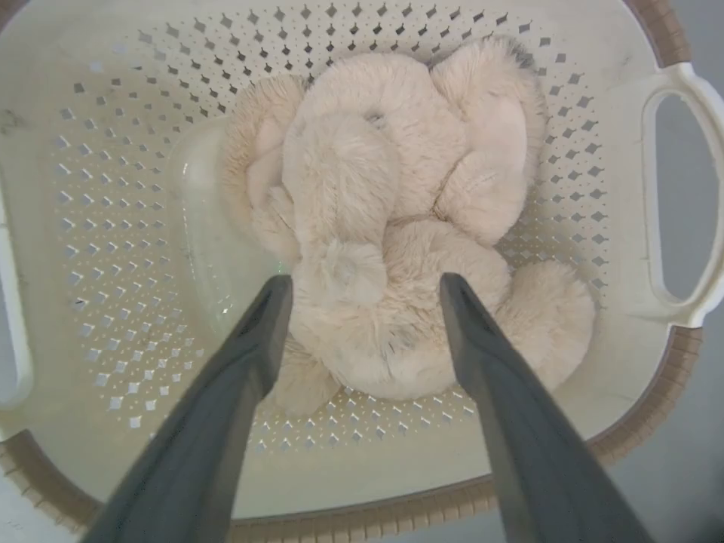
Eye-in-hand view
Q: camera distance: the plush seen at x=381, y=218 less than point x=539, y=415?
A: No
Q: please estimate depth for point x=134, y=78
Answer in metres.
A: Approximately 0.189 metres.
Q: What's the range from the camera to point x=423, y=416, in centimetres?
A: Roughly 20.7 centimetres.
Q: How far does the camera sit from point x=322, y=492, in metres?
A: 0.163 metres, roughly.
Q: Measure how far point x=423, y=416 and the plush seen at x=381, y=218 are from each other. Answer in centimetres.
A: Just about 11.5 centimetres.
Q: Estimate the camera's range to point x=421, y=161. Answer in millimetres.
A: Close to 189 millimetres.
